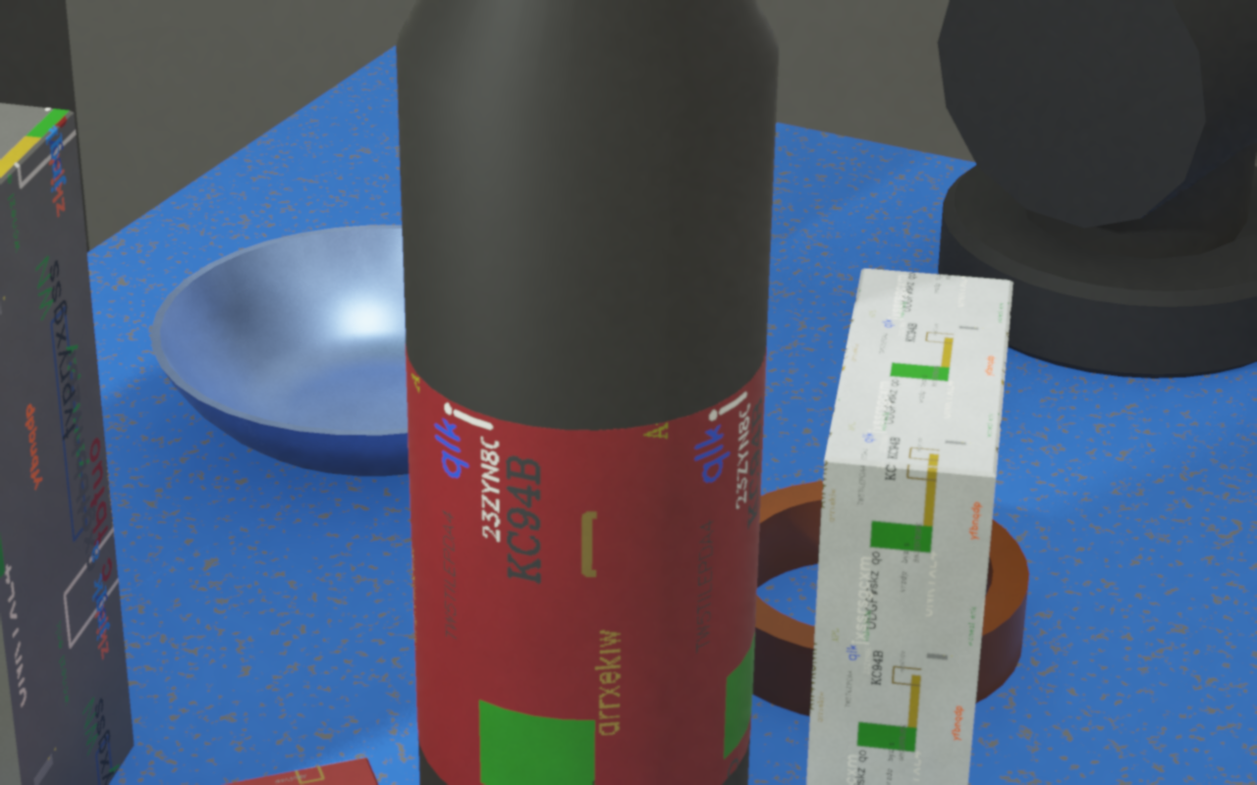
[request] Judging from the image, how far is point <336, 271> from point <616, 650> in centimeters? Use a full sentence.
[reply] distance from point <336, 271> to point <616, 650> is roughly 35.3 cm
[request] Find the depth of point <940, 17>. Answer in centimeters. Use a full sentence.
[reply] Point <940, 17> has a depth from the camera of 361.7 cm.
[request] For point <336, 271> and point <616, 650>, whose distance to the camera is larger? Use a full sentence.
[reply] In this photo, of point <336, 271> and point <616, 650>, the more distant one is point <336, 271>.
